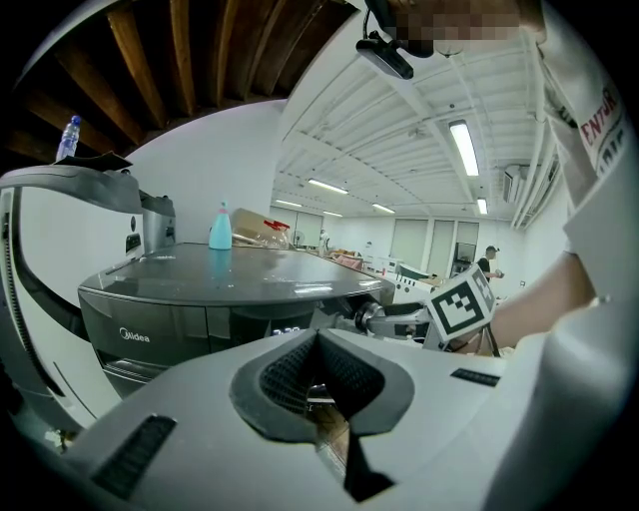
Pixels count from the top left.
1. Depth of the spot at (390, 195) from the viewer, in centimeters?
401.2
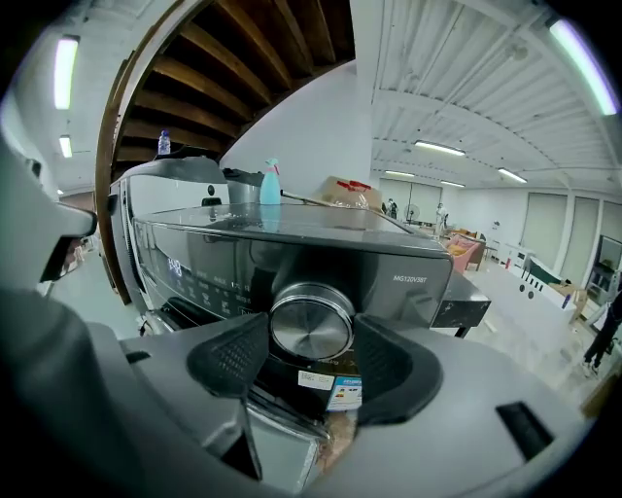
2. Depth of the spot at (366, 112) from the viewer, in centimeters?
133.8
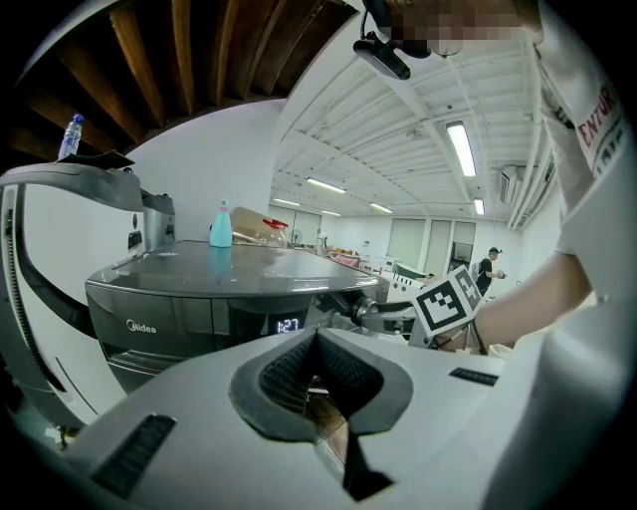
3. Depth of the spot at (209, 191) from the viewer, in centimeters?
124.5
